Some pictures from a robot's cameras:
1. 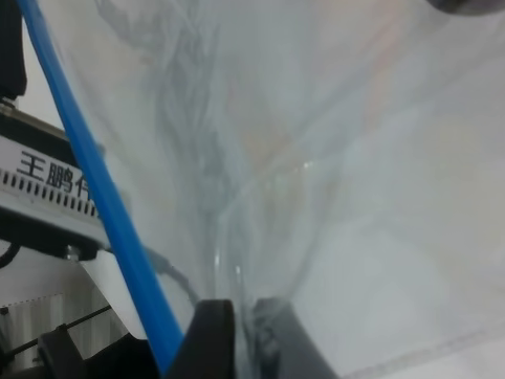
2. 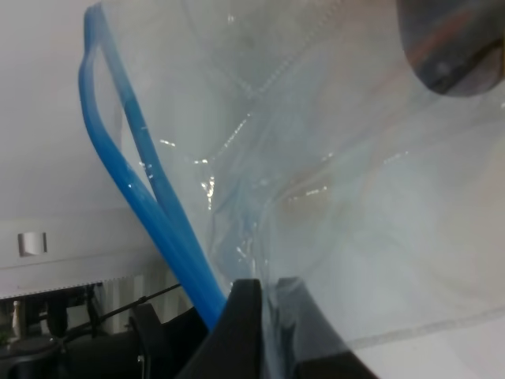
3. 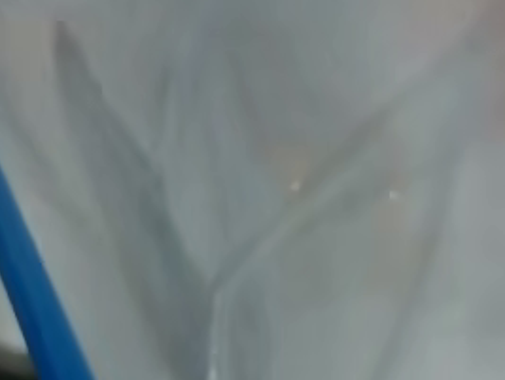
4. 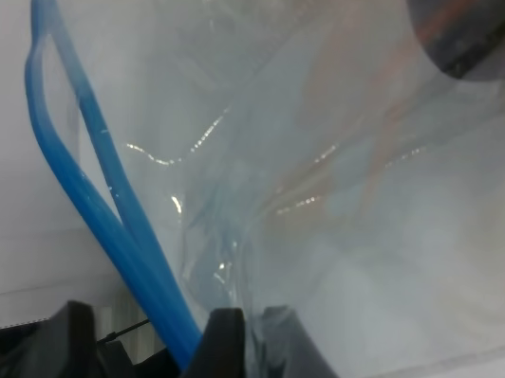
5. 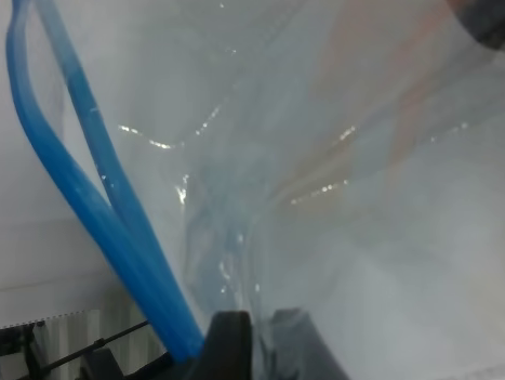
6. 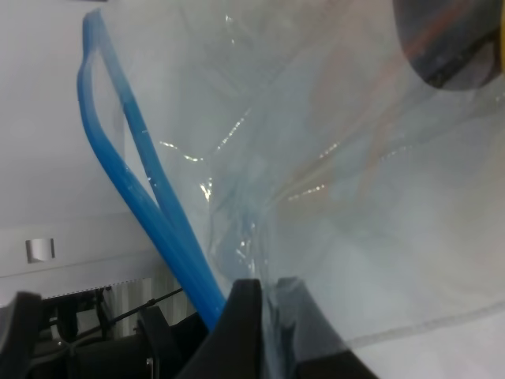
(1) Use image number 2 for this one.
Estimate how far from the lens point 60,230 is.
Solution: 65.0 in or so.
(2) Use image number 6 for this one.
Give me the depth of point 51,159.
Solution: Close to 36.9 in.
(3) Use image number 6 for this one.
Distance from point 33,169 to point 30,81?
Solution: 7.3 in
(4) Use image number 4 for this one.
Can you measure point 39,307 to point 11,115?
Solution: My estimate is 41.0 in.
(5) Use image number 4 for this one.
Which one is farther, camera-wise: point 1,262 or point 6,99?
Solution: Point 1,262, it's more distant.
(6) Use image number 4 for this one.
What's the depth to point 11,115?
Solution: I'd say 35.1 in.
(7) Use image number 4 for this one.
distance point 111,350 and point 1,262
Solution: I get 43.3 in.
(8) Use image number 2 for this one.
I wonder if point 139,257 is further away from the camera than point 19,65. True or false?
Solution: true
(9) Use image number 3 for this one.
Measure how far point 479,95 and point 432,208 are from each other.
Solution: It's about 1.2 in.
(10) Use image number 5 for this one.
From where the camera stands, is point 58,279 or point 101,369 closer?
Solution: Point 101,369 is closest.
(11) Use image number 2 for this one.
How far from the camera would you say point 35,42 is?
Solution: It's about 31.8 in away.
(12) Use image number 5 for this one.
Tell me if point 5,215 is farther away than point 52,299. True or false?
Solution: false
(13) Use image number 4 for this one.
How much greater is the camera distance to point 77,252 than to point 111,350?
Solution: Point 77,252 is farther by 40.9 in.
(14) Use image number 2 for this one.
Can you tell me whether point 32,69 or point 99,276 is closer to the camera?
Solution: Point 32,69.
